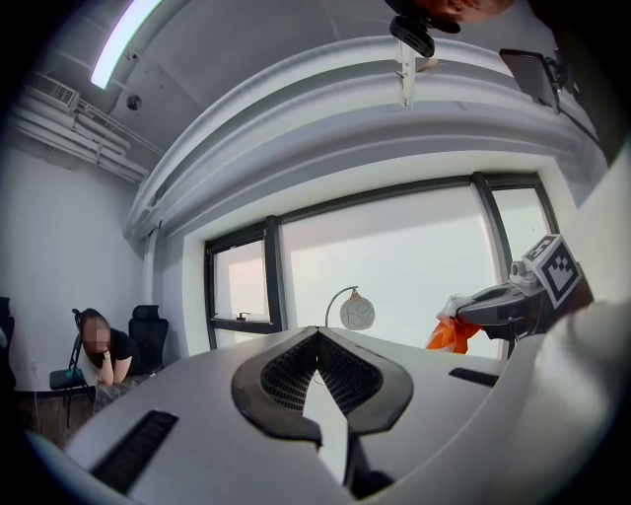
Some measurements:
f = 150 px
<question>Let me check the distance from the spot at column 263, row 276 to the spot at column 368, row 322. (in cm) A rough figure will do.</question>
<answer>98</answer>
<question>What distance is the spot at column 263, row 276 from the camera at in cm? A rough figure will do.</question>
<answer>123</answer>
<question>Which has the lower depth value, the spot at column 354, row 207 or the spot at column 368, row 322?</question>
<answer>spot at column 368, row 322</answer>
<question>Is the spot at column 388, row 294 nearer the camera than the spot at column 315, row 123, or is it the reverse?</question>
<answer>spot at column 315, row 123</answer>
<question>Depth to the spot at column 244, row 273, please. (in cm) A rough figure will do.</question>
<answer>131</answer>
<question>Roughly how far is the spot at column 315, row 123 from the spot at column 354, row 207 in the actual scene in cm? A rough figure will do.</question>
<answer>62</answer>
